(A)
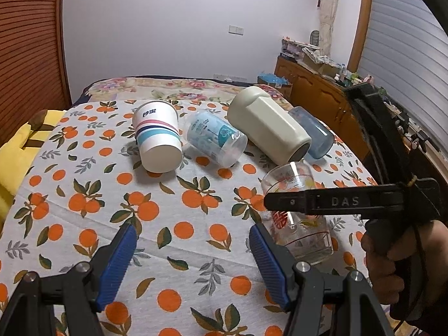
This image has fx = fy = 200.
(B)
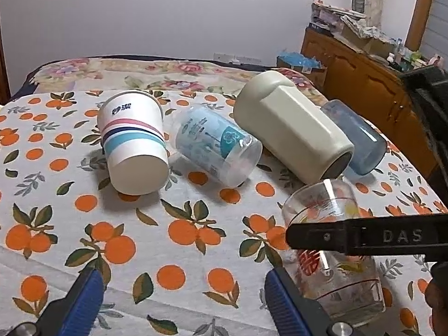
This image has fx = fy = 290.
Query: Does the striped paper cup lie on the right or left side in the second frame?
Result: left
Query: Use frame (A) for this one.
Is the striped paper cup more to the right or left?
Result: left
